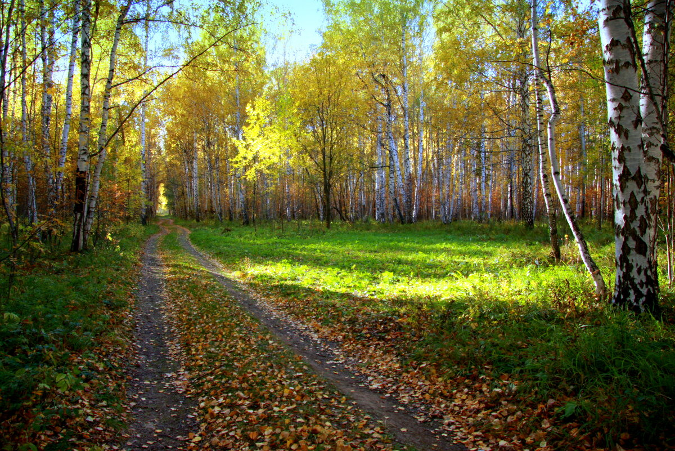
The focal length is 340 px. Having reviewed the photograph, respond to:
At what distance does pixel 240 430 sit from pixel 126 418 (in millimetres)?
1393

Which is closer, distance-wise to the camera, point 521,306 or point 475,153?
point 521,306

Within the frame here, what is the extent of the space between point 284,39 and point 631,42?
3289 cm

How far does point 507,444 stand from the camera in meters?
3.39

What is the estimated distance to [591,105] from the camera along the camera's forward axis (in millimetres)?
17891

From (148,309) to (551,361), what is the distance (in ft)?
26.8

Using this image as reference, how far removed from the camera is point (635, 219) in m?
4.73

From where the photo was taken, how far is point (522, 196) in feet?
53.2

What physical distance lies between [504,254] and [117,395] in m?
10.4

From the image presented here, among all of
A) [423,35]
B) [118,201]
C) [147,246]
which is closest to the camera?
[118,201]

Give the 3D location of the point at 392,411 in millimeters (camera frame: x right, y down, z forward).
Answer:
(673, 2278, 4148)

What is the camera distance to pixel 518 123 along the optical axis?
18.9 m

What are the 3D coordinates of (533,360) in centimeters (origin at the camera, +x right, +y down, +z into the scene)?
(254, 174, 438)

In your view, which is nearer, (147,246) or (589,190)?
(147,246)

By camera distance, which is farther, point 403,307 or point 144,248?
point 144,248

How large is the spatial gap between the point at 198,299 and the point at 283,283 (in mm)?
2332

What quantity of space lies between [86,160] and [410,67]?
19.8 meters

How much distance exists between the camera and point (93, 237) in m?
13.5

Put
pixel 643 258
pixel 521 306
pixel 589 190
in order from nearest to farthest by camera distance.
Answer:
pixel 643 258, pixel 521 306, pixel 589 190

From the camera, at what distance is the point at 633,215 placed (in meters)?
4.74

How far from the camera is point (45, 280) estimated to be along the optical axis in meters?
7.34

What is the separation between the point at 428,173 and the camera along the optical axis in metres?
40.7

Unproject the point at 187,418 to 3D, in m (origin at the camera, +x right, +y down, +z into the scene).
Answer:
(-1.83, 2.33, 4.10)
